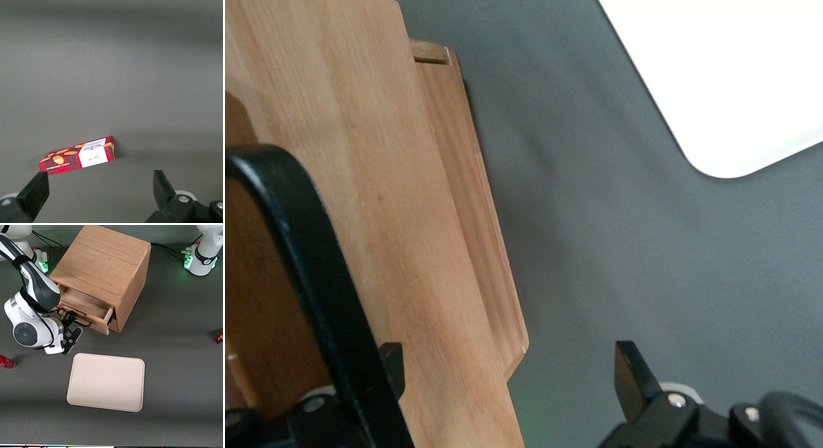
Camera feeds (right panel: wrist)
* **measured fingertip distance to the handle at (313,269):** 9 centimetres.
